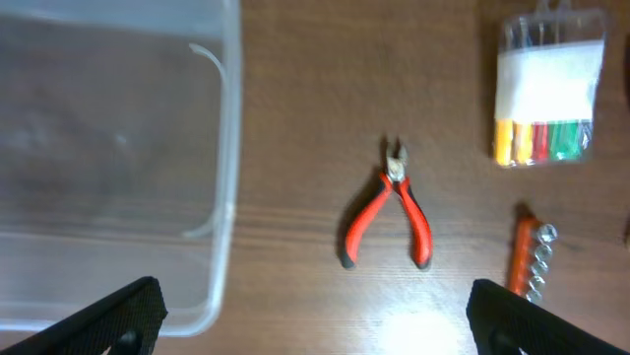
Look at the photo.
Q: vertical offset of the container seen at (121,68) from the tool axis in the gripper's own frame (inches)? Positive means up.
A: 1.8
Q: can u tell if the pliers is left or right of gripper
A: right
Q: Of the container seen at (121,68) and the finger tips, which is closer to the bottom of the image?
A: the finger tips
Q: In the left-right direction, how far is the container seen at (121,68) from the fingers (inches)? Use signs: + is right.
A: -5.7
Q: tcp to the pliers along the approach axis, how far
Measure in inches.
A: 6.3
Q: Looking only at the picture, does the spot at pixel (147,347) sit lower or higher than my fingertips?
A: lower
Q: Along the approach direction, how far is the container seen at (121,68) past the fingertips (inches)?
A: 7.0
